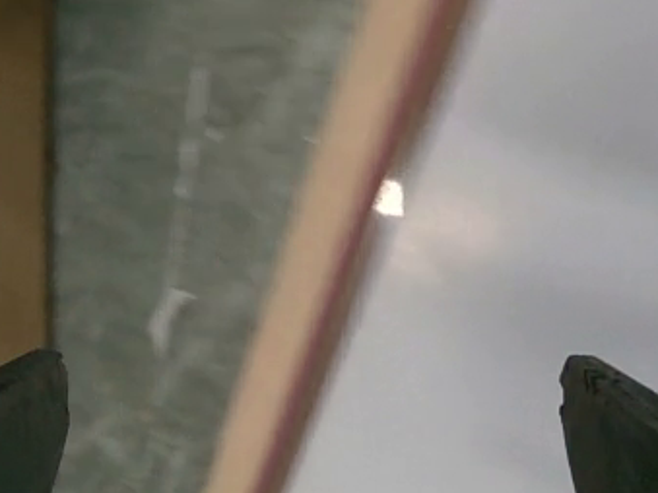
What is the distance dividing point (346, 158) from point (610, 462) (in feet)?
0.393

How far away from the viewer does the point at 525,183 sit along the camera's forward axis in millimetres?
224

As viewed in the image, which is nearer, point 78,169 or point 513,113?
point 513,113

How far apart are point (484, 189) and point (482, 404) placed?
2.59 inches

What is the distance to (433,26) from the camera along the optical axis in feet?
0.676

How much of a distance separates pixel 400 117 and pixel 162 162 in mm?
102

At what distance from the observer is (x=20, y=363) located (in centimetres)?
13.4

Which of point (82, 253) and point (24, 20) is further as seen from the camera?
point (82, 253)

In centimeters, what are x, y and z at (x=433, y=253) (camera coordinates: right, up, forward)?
(3.0, -0.2, 24.4)

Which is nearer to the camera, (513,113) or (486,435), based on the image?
(513,113)

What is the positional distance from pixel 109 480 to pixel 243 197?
0.152 meters

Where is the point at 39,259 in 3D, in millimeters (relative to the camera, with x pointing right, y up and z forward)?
(-113, -5, 330)

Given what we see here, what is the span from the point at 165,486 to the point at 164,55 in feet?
0.552

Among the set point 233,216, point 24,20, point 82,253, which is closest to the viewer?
point 233,216

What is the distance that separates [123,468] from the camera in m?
0.343

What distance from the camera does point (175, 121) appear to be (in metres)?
0.278

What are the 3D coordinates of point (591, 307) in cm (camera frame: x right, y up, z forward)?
(7.0, -1.6, 22.5)

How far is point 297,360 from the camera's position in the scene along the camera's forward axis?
252mm

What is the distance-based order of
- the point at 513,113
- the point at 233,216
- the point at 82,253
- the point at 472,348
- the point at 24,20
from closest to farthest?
the point at 513,113
the point at 472,348
the point at 233,216
the point at 24,20
the point at 82,253

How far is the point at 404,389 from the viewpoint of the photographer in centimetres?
26.2

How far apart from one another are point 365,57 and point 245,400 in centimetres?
11.7

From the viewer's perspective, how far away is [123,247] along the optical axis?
307mm

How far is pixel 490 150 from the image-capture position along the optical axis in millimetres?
226
